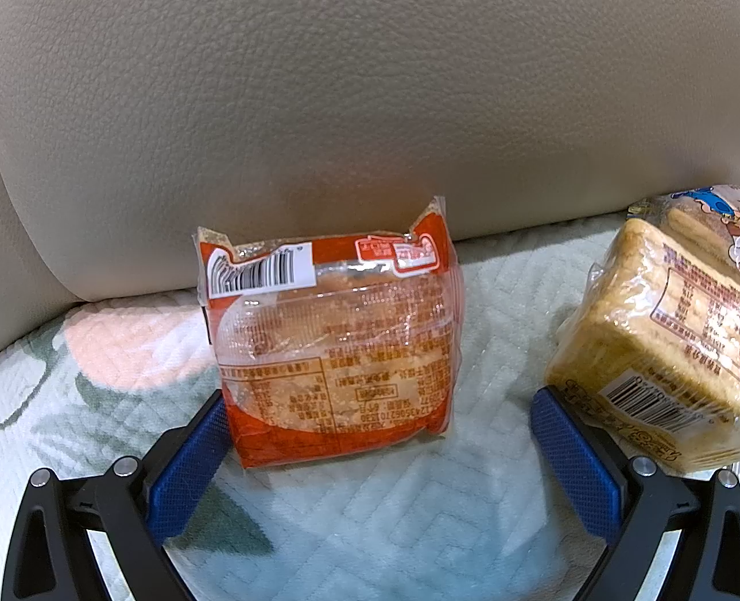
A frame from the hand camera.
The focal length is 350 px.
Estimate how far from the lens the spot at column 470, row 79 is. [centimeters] 7.4 cm.
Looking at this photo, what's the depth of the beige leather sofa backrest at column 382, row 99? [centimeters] 7.6 cm.
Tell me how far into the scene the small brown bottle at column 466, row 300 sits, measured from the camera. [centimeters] Not in this picture.
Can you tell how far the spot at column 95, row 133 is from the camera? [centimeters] 6.8 cm.
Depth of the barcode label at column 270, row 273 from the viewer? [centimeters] 7.2 cm.
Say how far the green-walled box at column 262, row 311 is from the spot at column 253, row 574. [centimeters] Not visible.
